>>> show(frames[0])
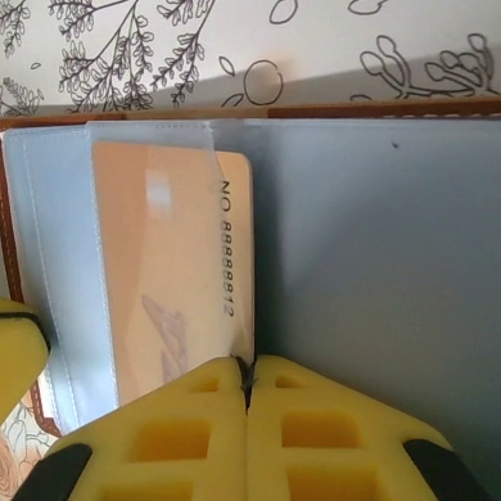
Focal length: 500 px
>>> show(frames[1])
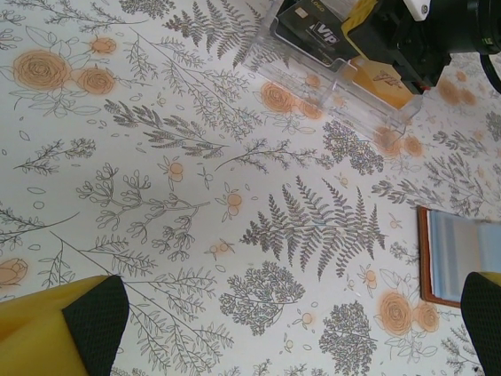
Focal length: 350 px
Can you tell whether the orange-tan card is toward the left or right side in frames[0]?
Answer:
left
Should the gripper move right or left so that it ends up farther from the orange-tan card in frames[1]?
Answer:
left
